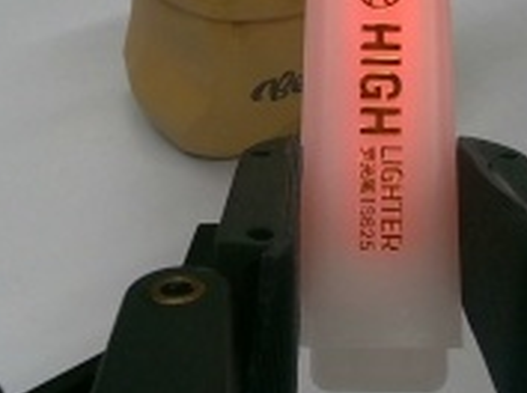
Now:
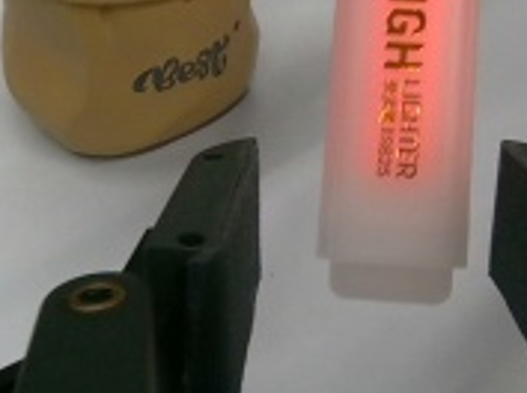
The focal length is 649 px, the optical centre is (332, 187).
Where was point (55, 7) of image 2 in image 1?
[191, 21]
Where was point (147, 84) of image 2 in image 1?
[263, 94]
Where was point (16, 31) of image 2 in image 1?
[147, 40]
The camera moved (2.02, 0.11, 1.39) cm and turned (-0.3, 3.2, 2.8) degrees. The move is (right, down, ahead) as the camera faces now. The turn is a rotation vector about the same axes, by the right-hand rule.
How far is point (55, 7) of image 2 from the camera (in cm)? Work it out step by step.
Match in image 1: (191, 21)
Lens distortion: small
With the camera's turn undone = (191, 21) rotated by (0.3, -3.2, -2.8) degrees = (144, 23)
Shift in x = 144 - 55 = 89 px
Pixels from centre = 144 - 332 = -188 px
Depth = (focal length * move right - pixels from centre * move ahead) / shift = (649 * 2.02 - (-188) * 1.39) / 89 = (1310.98 - (-261.32)) / 89 = 1572.3 / 89 = 17.7 cm
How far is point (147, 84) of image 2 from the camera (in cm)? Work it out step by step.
Match in image 1: (263, 94)
Lens distortion: small
With the camera's turn undone = (263, 94) rotated by (0.3, -3.2, -2.8) degrees = (221, 94)
Shift in x = 221 - 147 = 74 px
Pixels from centre = 221 - 332 = -111 px
Depth = (focal length * move right - pixels from centre * move ahead) / shift = (649 * 2.02 - (-111) * 1.39) / 74 = (1310.98 - (-154.29)) / 74 = 1465.27 / 74 = 19.8 cm
